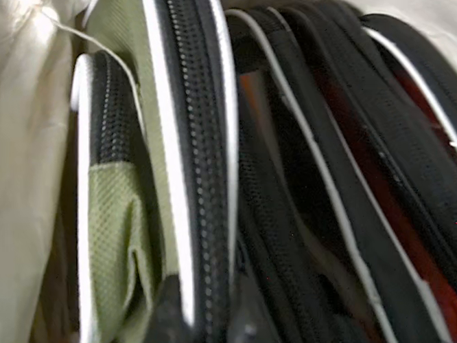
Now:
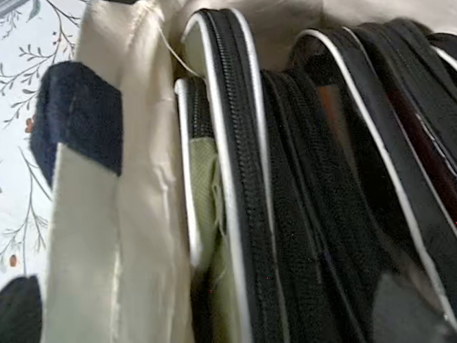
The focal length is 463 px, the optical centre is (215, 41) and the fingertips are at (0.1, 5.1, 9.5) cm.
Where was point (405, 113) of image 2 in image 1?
[334, 101]
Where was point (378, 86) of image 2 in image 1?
[305, 70]
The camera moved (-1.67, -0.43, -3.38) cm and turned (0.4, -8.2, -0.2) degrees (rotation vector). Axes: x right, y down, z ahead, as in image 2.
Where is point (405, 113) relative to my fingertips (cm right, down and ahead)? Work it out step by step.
Same point in image 1: (334, 101)
Lens distortion: small
Without the rotation = (334, 101) rotated by (-0.4, 8.2, 0.2) degrees = (408, 108)
Disparity in y = 108 - 113 = -5 px, too small to triangulate
Depth by eye: about 21.2 cm
Right of the camera: about 8.7 cm
Down from the camera: about 3.1 cm
From the fingertips = (right, down, depth) - fingertips = (8.7, 3.1, 21.2) - (0.1, 5.1, 9.5) = (8.6, -2.0, 11.7) cm
Between the fingers? no
